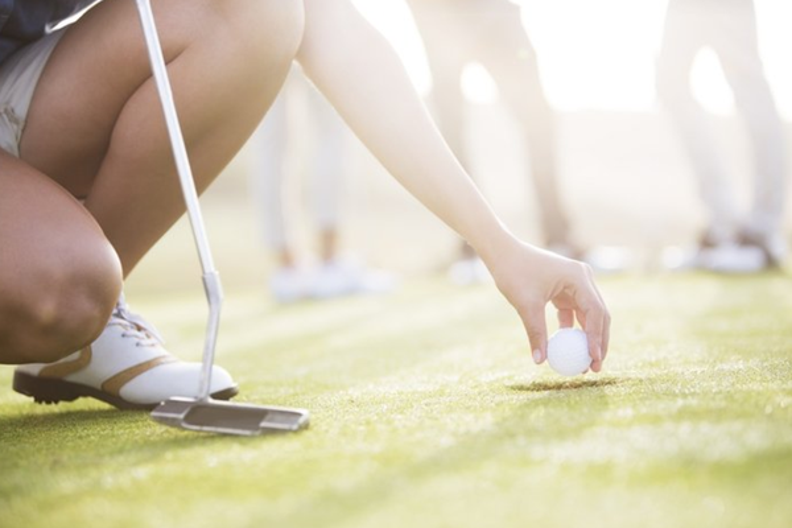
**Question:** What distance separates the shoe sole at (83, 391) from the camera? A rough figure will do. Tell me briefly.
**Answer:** The camera is separated from the shoe sole at (83, 391) by 159 centimeters.

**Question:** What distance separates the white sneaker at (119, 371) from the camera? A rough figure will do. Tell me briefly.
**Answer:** The camera is separated from the white sneaker at (119, 371) by 154 centimeters.

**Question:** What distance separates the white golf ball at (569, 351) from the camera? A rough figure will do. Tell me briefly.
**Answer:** The camera is separated from the white golf ball at (569, 351) by 144 centimeters.

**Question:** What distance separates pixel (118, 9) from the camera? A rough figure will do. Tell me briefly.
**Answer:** The camera is separated from pixel (118, 9) by 157 centimeters.

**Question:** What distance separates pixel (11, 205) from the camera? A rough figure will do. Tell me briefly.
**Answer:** The camera is separated from pixel (11, 205) by 142 centimeters.

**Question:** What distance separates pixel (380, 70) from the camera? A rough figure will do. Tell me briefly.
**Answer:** The camera is separated from pixel (380, 70) by 148 centimeters.

